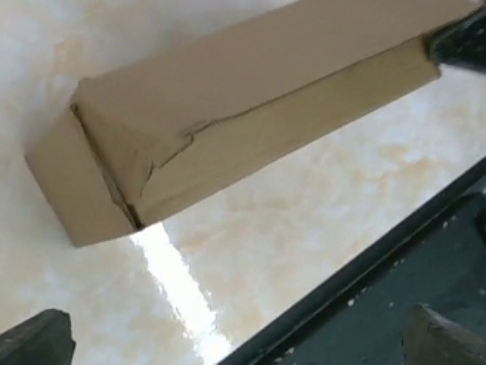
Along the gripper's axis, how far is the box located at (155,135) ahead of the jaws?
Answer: 6.1 centimeters ahead.
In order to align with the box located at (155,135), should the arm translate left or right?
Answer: The box located at (155,135)? left.
